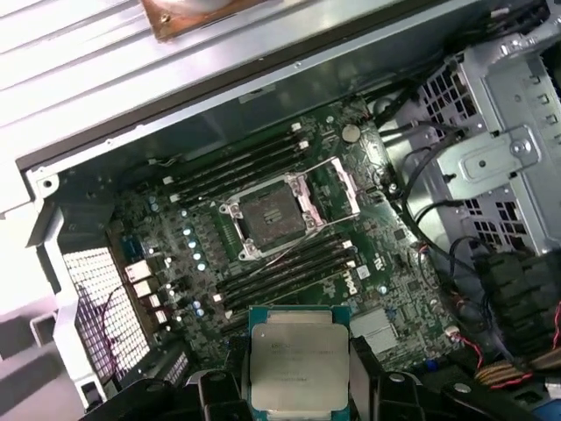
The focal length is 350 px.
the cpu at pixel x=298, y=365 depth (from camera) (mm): 150
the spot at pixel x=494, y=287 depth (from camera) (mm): 315
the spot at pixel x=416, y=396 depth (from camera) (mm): 98
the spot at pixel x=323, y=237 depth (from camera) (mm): 381
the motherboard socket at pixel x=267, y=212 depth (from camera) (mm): 380
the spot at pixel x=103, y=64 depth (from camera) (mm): 405
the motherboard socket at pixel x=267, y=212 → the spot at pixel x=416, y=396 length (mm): 291
